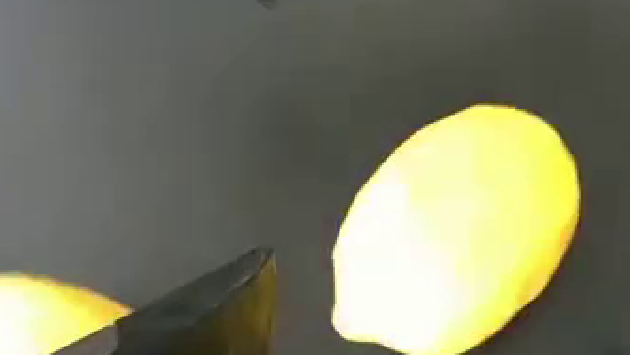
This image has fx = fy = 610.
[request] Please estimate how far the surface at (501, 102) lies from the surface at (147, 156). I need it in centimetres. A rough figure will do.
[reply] Around 12 cm
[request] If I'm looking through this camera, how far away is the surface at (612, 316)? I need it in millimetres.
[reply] Around 156 mm
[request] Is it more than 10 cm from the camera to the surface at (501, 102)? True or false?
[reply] True
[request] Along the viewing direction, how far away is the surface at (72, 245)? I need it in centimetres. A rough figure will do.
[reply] Around 22 cm
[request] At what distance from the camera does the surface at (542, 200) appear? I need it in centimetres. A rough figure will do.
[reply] Around 14 cm
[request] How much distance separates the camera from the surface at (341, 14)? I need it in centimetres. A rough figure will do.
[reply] Around 22 cm
